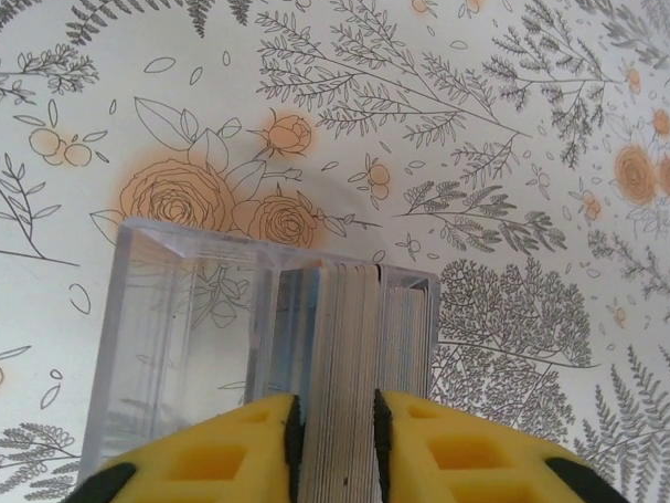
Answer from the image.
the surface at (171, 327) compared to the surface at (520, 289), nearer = the surface at (171, 327)
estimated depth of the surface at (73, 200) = 146 millimeters
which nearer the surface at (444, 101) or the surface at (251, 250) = the surface at (251, 250)
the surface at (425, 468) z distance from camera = 62 millimeters
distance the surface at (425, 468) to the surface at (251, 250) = 121 millimeters
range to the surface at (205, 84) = 170 millimeters
